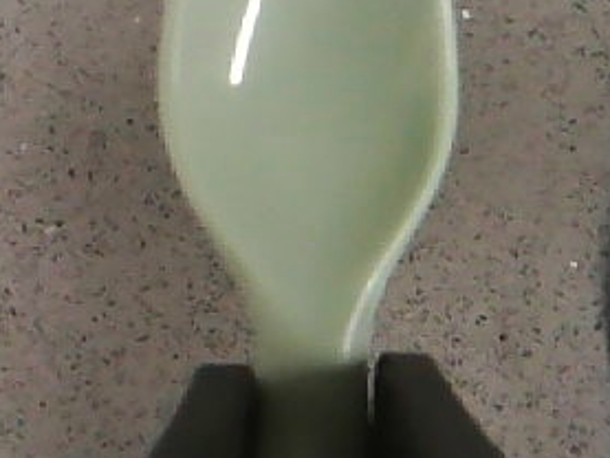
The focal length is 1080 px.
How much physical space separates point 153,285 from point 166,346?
0.020 meters

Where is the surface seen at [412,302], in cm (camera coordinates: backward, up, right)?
(-34.7, -2.3, 3.4)

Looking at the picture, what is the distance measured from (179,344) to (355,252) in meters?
0.225

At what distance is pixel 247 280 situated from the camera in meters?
0.126

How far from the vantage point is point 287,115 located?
129mm

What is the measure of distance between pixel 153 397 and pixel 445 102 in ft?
0.752

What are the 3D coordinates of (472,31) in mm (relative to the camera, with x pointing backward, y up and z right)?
(-368, 67, 57)

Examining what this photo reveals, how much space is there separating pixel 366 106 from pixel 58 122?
0.252 meters

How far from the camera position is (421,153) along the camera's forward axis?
13.0 centimetres

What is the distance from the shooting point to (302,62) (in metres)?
0.130

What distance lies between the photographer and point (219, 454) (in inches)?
3.75

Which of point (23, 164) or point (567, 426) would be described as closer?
point (567, 426)

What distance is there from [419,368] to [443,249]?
0.236 m

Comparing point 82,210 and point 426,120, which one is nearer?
point 426,120

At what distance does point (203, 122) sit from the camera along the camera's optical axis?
13.0 cm

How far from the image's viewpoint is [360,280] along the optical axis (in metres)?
0.126

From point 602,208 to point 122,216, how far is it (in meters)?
0.156

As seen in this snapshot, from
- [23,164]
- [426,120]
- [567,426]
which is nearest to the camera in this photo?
[426,120]

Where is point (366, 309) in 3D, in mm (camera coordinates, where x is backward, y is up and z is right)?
(-126, -9, 7)

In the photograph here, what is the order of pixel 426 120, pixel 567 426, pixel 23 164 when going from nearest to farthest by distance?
pixel 426 120, pixel 567 426, pixel 23 164

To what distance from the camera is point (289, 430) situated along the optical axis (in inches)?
4.69

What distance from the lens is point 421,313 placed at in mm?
346
